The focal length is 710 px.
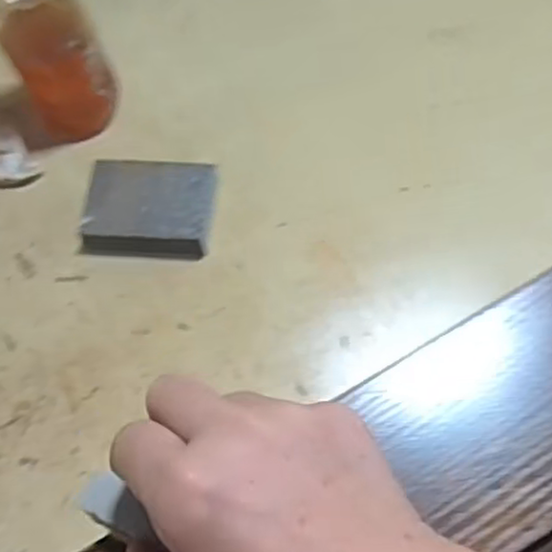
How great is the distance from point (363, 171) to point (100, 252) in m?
0.218

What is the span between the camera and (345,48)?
64.8 cm

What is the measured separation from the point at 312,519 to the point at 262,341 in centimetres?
32.4

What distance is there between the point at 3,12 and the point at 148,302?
0.223m

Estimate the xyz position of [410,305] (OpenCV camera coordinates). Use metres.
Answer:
(0.102, 0.023, 0.535)

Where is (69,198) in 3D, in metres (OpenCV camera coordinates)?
(-0.167, -0.062, 0.594)

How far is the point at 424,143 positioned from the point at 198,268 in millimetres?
212

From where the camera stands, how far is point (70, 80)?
584mm

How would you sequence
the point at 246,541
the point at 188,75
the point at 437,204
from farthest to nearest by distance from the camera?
the point at 188,75 > the point at 437,204 > the point at 246,541

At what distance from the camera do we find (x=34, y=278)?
563 mm

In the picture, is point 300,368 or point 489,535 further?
point 300,368

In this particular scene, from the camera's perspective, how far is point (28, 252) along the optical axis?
0.574 meters

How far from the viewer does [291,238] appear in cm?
56.1

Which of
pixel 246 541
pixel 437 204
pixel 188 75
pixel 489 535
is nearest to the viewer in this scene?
pixel 246 541

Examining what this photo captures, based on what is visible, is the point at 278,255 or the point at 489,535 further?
the point at 278,255

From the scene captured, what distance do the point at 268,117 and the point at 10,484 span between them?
1.153ft

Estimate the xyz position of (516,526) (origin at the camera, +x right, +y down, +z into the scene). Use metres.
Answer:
(0.090, 0.094, 0.258)

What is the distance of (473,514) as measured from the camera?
0.261m

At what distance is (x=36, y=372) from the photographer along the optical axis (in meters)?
0.518

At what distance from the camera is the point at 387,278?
21.49 inches

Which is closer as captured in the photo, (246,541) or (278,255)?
(246,541)

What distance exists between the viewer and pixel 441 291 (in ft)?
1.763

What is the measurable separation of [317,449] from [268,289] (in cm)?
33.2
